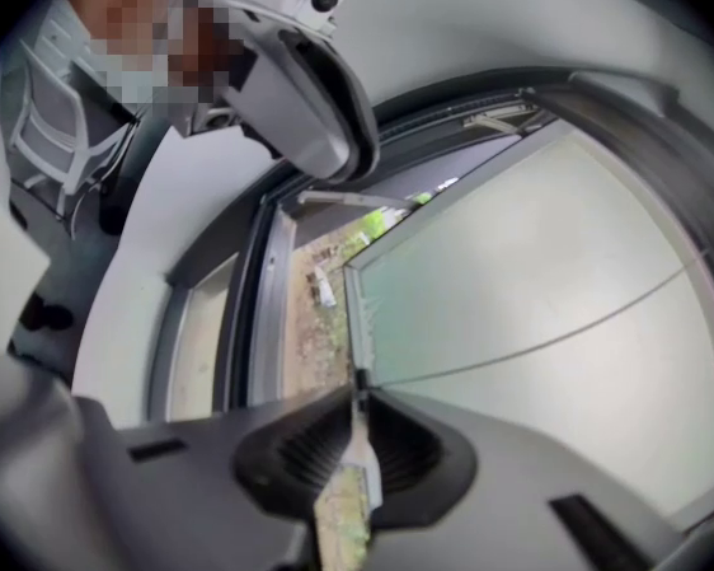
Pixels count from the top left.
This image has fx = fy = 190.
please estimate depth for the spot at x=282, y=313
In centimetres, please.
37

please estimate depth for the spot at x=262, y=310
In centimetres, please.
29

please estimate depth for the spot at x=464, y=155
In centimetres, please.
37

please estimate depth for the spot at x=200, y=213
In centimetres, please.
47

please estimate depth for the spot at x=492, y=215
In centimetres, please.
36

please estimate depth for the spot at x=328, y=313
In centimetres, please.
193

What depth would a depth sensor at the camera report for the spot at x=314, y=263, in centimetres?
222

